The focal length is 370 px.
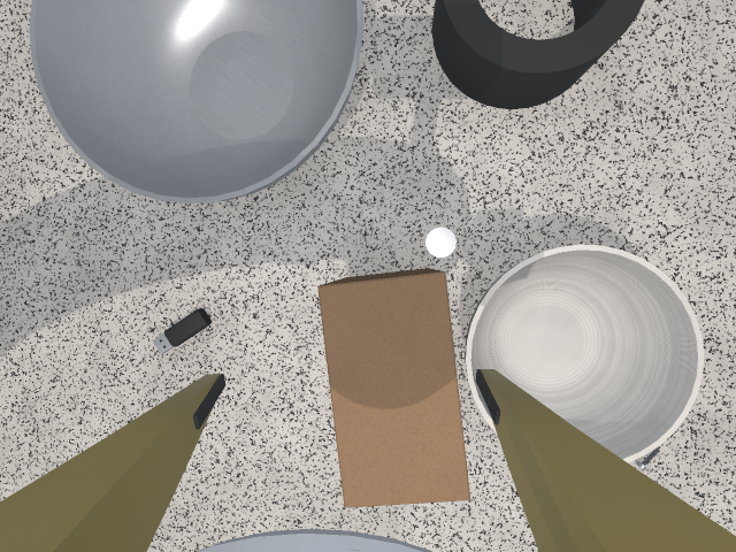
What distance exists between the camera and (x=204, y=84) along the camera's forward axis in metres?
0.262

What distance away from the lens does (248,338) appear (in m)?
0.271

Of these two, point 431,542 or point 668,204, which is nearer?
point 668,204

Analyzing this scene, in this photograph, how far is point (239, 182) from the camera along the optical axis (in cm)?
23.8

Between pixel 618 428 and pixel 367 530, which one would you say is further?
pixel 367 530

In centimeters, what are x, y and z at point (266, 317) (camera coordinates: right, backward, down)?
(-7.5, -26.9, 3.1)

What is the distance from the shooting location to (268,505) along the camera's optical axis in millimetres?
275

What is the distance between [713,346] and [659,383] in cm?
6.7

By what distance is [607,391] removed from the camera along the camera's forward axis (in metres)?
0.236

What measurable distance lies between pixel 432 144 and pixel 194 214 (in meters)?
0.180

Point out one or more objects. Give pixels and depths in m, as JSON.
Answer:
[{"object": "plug", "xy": [183, 330], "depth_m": 0.265}, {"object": "bowl", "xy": [592, 344], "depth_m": 0.247}, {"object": "bolt", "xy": [648, 459], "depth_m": 0.248}, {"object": "coin", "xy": [441, 242], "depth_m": 0.255}, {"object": "box", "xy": [395, 389], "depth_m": 0.166}]

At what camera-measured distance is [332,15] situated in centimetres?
22.6

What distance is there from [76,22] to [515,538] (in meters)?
0.443

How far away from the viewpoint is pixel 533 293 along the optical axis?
0.814 feet

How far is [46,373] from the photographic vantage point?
0.935 ft

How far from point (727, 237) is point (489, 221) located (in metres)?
0.154

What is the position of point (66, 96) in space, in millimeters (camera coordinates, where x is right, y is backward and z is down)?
(-177, -215, -106)

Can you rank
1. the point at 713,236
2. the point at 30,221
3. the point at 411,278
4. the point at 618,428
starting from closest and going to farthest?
the point at 411,278, the point at 618,428, the point at 713,236, the point at 30,221
